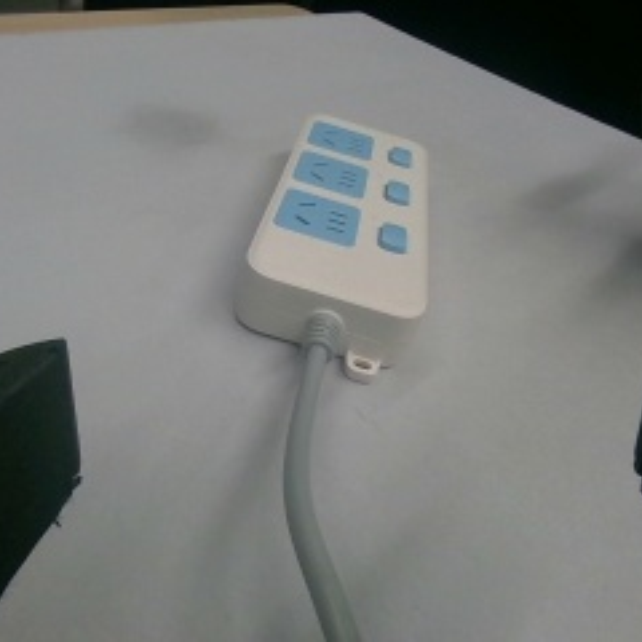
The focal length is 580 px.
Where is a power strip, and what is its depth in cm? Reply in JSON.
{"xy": [338, 244], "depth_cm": 23.5}
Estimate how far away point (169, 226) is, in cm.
27.1
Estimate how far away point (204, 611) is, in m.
0.15
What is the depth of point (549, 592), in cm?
17.5
